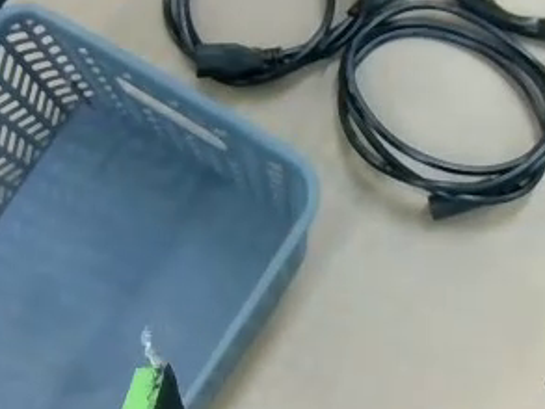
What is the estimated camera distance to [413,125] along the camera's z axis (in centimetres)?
45.9

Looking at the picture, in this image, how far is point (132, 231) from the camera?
0.456 meters

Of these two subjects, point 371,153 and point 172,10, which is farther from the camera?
point 172,10

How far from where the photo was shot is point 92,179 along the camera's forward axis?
18.41 inches

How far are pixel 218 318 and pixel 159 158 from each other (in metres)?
0.119

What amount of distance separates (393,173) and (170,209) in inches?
5.98

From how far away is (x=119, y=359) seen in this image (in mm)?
437

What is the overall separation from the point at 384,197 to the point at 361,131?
1.86 inches

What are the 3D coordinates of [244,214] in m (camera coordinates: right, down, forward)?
(-0.019, 0.007, 0.450)

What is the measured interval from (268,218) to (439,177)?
0.119m

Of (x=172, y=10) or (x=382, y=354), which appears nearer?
(x=382, y=354)

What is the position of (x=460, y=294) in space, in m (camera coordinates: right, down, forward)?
(0.123, 0.059, 0.428)

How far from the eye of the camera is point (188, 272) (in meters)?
0.446

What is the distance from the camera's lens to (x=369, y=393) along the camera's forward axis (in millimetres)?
420

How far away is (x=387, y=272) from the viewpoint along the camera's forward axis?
1.434 feet

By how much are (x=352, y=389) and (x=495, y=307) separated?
0.108 meters

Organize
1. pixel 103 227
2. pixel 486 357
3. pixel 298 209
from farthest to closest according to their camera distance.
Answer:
pixel 103 227
pixel 486 357
pixel 298 209

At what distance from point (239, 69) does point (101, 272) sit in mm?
167

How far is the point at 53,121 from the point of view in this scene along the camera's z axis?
46.5 centimetres

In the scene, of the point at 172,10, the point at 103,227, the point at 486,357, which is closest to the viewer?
the point at 486,357

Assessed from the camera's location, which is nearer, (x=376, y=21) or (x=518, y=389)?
(x=518, y=389)

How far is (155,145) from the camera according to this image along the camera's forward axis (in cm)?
46.8

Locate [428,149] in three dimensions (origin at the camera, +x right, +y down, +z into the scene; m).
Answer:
(0.107, -0.038, 0.453)
